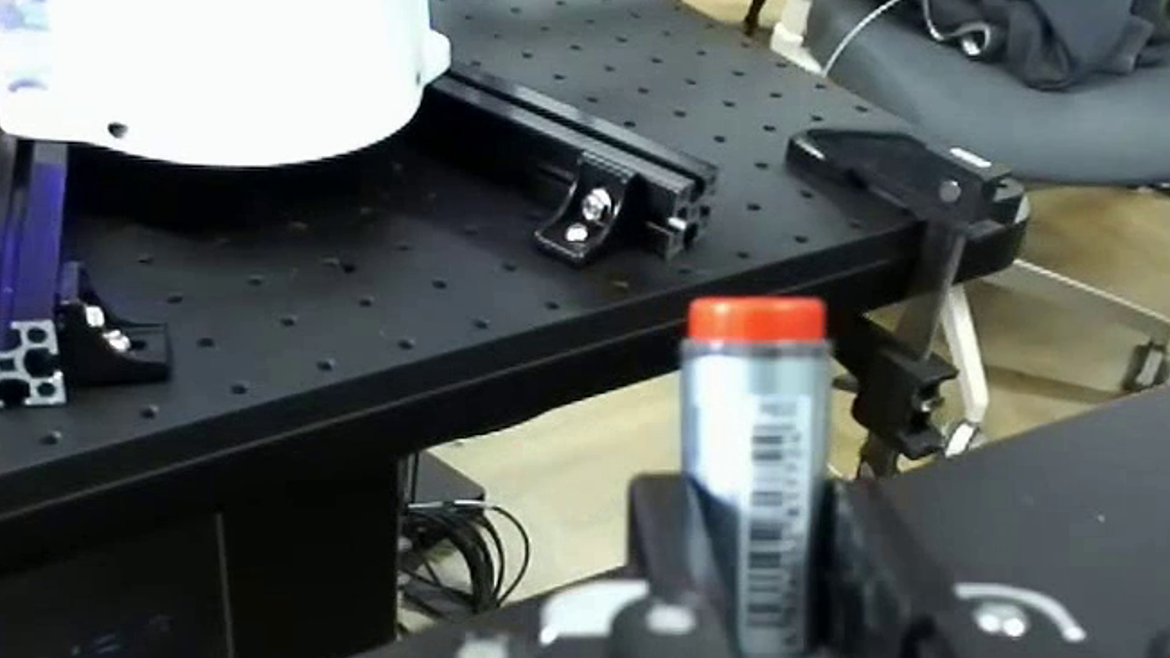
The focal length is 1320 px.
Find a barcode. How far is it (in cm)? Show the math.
Location: (782, 486)
Opposite edges: (767, 646), (788, 395)
Apparent size = √((788 - 767)² + (646 - 395)²) = 252 px
True size ≈ 3.2 cm
Depth = focal length × true size / apparent size = 1320 × 3.2 / 252 = 16.8 cm
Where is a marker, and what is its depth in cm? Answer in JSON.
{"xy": [759, 369], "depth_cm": 16.2}
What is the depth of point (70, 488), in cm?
39.5
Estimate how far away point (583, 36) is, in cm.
70.4
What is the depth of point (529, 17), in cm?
72.4
